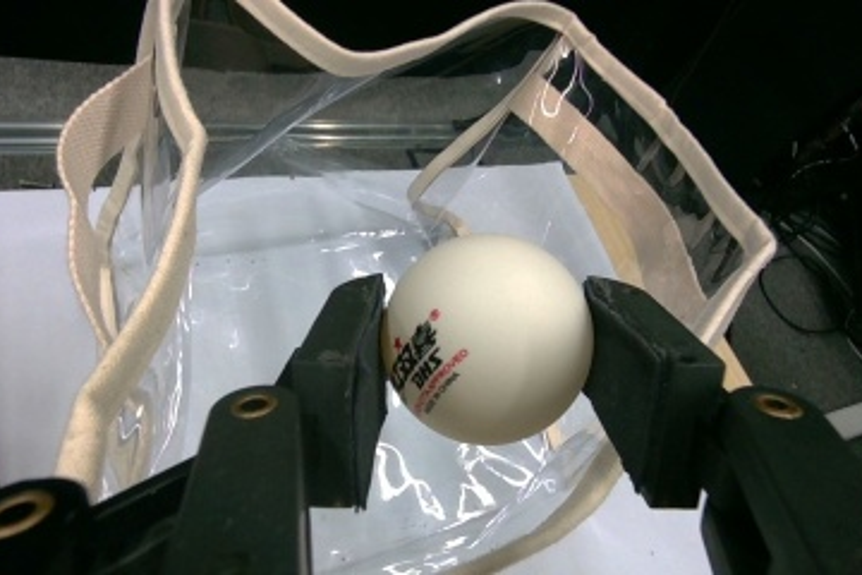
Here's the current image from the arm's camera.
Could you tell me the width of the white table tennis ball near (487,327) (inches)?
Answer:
1.4 inches.
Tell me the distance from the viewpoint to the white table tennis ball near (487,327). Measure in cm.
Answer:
8.4 centimetres.
